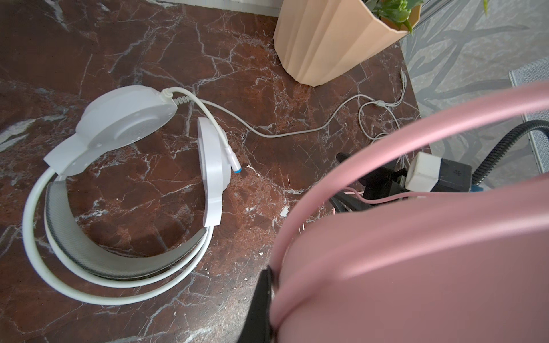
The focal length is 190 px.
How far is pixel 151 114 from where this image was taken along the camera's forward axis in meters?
0.21

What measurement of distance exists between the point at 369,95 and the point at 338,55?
25.8cm

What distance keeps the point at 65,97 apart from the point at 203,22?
0.23 metres

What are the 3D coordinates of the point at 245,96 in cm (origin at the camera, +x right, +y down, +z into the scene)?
(-5.1, -12.6, 35.2)

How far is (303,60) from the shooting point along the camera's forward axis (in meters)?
0.34

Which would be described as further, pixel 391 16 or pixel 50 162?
pixel 391 16

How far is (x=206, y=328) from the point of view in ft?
0.89

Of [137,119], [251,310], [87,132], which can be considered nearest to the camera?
[251,310]

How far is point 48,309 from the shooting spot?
0.688 ft

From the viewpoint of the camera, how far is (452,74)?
58.7 cm

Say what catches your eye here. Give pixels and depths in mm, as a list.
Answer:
- marble table [178, 44]: 312 mm
- peach pot [326, 44]: 296 mm

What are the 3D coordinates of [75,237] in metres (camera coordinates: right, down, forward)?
(-0.209, 0.066, 0.203)

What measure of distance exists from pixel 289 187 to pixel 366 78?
1.217 feet

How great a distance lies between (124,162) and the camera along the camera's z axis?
0.26m

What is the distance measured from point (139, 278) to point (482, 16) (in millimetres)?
931

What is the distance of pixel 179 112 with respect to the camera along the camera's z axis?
298 millimetres

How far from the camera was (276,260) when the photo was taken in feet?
0.28

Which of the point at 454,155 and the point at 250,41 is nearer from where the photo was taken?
the point at 250,41
